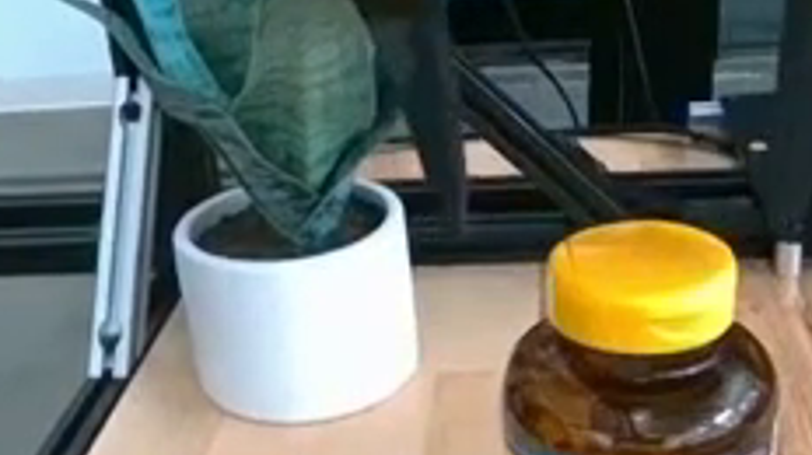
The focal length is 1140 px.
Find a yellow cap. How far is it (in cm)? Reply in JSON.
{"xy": [642, 292], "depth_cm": 25.4}
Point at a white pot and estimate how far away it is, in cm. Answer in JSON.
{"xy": [306, 323], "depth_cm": 44.7}
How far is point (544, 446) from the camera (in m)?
0.271
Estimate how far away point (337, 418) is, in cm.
46.7
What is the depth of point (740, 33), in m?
0.875
